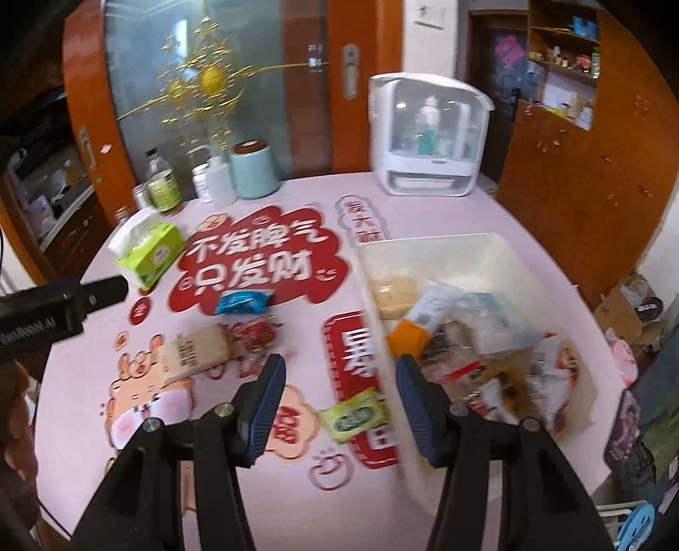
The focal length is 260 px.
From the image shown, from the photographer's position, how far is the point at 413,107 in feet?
1.47

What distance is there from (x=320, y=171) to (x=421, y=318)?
59.2cm

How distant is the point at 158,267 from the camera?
40.6cm

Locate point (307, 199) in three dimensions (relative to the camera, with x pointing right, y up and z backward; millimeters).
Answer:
(-77, 219, -583)

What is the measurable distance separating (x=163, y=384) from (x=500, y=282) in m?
0.53

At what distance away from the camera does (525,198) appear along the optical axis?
1.60 metres

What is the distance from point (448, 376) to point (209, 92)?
2.535 feet

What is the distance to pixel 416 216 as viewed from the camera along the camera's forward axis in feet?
1.74

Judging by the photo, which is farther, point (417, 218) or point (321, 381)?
point (417, 218)

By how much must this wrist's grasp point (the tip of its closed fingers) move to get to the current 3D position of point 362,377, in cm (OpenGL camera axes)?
(2.6, -6.6, -17.2)

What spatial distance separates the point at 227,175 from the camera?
1.771 ft

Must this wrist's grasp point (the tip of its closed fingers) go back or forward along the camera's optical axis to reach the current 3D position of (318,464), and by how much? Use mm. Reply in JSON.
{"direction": "forward", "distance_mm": 103}

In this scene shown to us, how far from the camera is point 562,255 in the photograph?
1.35 m

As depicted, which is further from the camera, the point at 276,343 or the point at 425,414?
the point at 276,343

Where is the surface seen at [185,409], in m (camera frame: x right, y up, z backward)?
(-0.198, -0.150, -0.263)

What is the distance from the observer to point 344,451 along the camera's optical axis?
24.2cm

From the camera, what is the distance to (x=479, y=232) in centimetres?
49.8

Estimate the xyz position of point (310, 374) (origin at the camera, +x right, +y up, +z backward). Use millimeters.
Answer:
(-36, -101, -304)

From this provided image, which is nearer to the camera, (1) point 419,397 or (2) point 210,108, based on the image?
(1) point 419,397

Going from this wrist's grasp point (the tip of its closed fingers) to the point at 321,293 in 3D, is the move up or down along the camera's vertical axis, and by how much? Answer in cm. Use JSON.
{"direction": "up", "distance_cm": 3.4}

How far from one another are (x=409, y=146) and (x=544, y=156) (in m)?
1.68

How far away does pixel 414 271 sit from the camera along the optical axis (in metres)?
0.38

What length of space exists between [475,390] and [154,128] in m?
0.89

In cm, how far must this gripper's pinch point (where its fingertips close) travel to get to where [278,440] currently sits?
18.9

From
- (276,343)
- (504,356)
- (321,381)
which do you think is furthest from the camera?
(276,343)

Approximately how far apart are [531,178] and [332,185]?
6.015ft

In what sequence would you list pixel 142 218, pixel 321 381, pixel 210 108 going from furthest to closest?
pixel 210 108 → pixel 142 218 → pixel 321 381
